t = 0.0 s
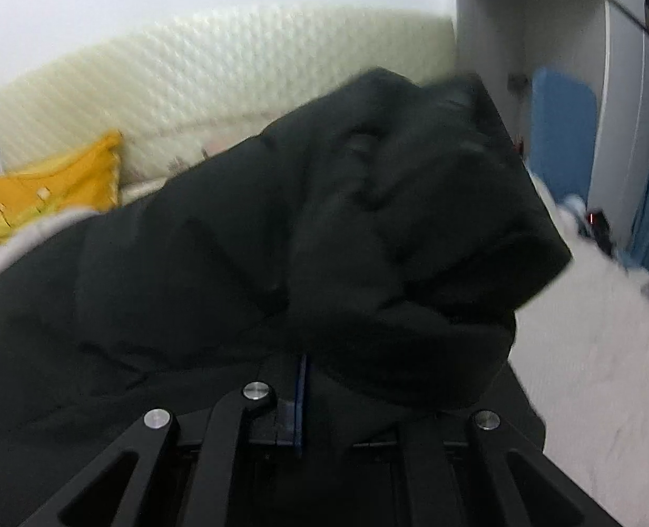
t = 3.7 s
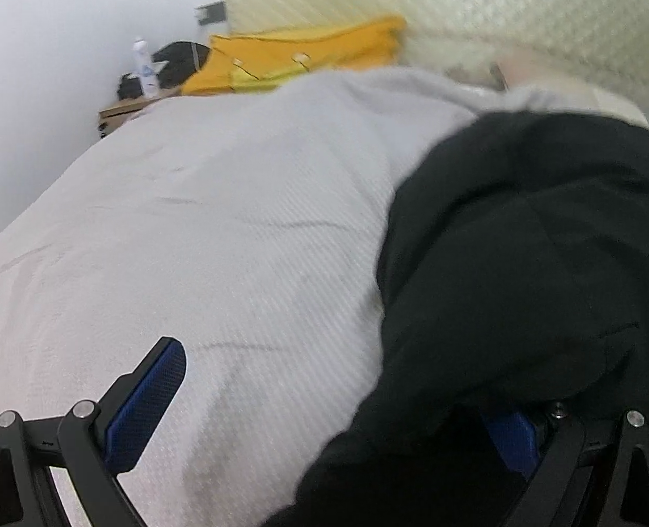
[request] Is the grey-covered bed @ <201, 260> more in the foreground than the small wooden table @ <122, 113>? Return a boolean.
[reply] True
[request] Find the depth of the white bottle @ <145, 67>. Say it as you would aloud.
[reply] Thirty-two inches
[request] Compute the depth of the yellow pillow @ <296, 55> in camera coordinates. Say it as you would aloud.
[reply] Thirty-one inches
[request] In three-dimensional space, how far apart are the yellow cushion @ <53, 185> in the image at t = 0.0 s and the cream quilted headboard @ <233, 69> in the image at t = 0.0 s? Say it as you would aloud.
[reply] Twenty-seven inches
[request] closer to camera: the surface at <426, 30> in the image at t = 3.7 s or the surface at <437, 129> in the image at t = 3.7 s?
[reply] The surface at <437, 129> in the image at t = 3.7 s
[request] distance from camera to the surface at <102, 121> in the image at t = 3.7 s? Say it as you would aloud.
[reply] Thirty-eight inches
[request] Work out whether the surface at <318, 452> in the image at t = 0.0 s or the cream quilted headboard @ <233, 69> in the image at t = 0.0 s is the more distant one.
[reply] The cream quilted headboard @ <233, 69> in the image at t = 0.0 s
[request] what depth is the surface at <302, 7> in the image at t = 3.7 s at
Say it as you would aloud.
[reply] Thirty-two inches
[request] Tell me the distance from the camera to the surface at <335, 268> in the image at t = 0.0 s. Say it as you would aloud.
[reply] Three inches
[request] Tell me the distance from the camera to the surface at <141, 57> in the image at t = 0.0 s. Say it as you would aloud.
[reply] Thirty inches
